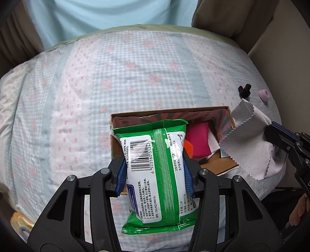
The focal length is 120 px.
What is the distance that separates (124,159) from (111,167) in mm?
15

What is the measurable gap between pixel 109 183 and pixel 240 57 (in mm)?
874

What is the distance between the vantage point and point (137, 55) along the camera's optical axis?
42.6 cm

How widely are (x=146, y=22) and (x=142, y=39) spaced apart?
1.224 ft

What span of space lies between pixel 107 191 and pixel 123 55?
18.87 inches

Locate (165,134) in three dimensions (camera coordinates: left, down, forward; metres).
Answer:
(-0.009, 0.013, 0.107)

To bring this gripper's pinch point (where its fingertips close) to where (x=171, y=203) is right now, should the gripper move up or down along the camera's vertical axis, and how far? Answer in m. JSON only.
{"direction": "down", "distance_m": 0.030}

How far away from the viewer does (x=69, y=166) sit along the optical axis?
0.264m

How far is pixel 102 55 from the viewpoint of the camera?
413 mm

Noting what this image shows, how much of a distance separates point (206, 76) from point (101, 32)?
579 mm

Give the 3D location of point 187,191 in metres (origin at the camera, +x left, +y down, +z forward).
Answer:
(-0.024, 0.053, 0.075)

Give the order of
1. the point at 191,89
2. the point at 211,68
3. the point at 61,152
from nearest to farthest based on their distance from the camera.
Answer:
the point at 61,152 < the point at 191,89 < the point at 211,68

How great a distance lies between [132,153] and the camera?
0.322 ft

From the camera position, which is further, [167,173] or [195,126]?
[195,126]

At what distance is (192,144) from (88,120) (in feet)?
0.997

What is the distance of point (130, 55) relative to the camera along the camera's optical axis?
422mm

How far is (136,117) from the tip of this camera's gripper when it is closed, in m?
0.138

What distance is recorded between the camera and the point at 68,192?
0.050 m

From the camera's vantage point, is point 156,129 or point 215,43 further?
point 215,43

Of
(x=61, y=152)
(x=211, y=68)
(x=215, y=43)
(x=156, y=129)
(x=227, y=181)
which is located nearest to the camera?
(x=227, y=181)

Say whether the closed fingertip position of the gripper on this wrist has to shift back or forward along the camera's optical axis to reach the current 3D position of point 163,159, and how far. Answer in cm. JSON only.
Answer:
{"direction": "back", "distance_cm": 3.7}

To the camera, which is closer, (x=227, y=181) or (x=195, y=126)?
(x=227, y=181)

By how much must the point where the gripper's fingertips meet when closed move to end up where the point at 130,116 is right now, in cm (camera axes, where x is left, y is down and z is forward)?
(5.3, -4.3, 12.7)

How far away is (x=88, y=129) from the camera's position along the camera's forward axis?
0.314 meters

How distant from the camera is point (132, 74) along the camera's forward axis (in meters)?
0.393

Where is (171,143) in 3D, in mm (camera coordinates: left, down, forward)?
(-14, 21, 103)

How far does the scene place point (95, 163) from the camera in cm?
28.5
